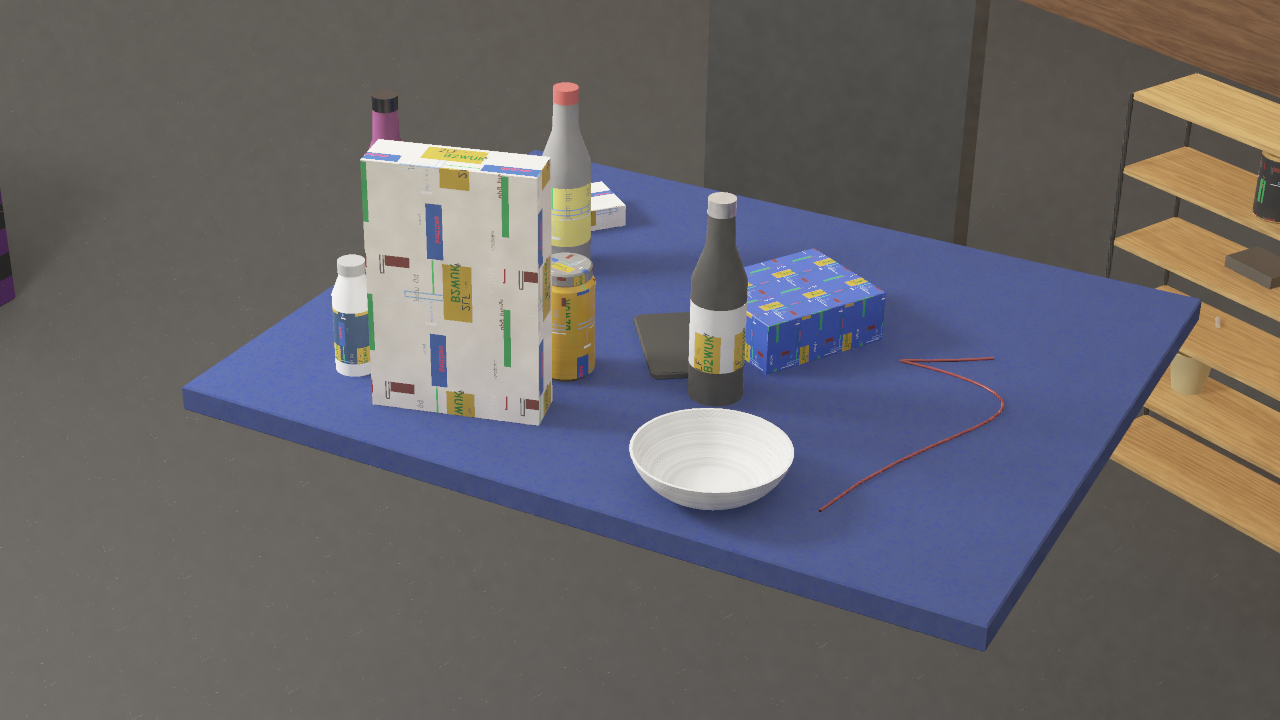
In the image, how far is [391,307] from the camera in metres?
2.213

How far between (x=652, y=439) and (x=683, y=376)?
0.190 meters

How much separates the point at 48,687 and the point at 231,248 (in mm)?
1513

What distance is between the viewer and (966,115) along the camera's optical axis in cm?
369.3

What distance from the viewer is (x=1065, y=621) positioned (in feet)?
10.988

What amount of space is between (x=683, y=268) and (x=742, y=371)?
0.324 m

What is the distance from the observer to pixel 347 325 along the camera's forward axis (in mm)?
2299

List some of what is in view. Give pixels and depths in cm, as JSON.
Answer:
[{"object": "box", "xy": [459, 280], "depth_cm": 217.9}]

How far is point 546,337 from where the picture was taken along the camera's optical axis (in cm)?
222.6

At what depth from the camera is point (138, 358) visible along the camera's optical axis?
405.9cm

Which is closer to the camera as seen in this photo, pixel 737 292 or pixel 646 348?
pixel 737 292

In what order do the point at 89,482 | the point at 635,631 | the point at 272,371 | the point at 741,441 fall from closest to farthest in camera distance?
the point at 741,441 → the point at 272,371 → the point at 635,631 → the point at 89,482

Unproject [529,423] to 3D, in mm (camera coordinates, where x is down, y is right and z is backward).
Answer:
(67, -116, -2241)

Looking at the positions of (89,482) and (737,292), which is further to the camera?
(89,482)

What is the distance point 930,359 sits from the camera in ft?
7.800

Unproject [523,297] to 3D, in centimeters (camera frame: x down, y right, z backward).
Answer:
(-6.4, -11.9, -217.2)

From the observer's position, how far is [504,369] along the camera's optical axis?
2217 mm

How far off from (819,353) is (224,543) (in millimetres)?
1467
